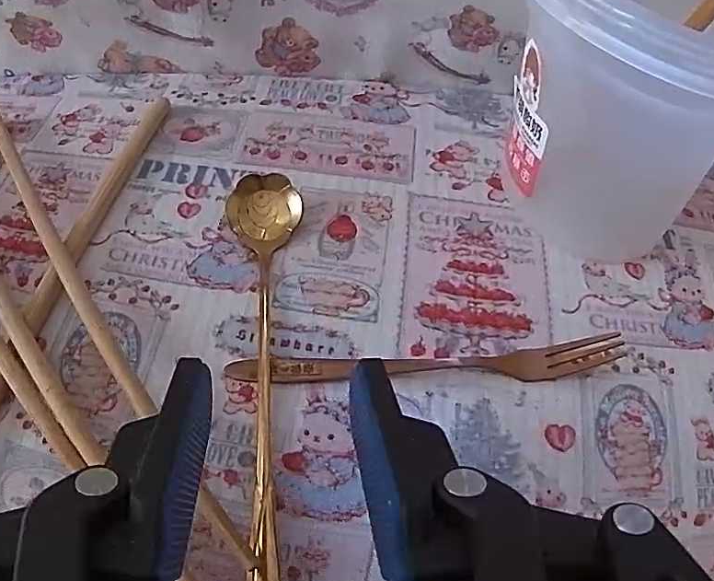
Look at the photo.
The gold fork located at <466, 366> is how far from the camera?
A: 0.178 m
B: 0.311 m
C: 0.543 m
A
Depth reading at the printed tablecloth located at <696, 391>?
A: 0.088 m
B: 0.177 m
C: 0.044 m
D: 0.354 m
B
Compared with the gold spoon located at <264, 345>, is the translucent plastic cup located at <641, 124> farther from the camera?
A: Yes
B: No
B
How much distance separates the camera from the surface at <267, 344>?
A: 0.701 m
B: 0.352 m
C: 0.177 m
C
camera distance: the surface at <408, 447> less than the surface at <295, 377>?
A: No
B: Yes
B
